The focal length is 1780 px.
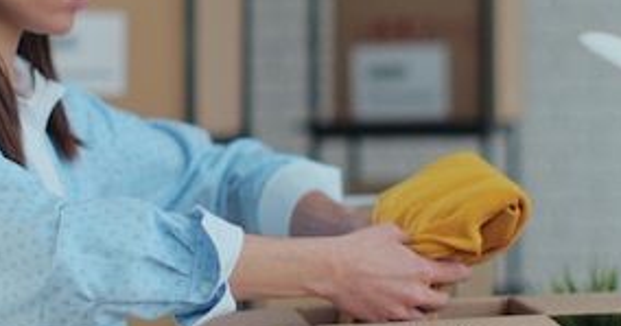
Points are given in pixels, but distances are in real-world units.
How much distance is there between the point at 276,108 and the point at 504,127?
157 cm

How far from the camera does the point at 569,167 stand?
552 cm

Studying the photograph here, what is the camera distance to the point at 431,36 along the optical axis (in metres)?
4.00

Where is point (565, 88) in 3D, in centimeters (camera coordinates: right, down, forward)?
(78, -23, 552)

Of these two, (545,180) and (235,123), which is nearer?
(235,123)

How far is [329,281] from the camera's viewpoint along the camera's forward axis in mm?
1539

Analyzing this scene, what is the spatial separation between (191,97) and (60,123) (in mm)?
1225

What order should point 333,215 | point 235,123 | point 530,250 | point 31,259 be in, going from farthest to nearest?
point 530,250, point 235,123, point 333,215, point 31,259

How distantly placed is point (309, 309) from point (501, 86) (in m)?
2.39

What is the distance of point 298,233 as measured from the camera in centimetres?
202

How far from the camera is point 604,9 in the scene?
5.52m

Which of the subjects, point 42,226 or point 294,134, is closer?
point 42,226

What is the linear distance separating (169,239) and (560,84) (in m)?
4.14

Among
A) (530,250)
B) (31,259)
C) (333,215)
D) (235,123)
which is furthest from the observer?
(530,250)

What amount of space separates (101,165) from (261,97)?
3540 mm

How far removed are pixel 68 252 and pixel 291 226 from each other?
2.04 ft

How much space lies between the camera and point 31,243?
1.45 m

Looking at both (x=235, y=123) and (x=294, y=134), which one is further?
(x=294, y=134)

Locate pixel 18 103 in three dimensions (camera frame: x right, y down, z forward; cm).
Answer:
(-30, -6, 184)

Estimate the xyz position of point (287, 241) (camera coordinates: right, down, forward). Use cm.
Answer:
(-2, 7, 155)

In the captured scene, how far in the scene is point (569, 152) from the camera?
5.53 metres

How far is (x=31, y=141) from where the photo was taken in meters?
1.86

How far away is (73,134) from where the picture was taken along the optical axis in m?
1.98
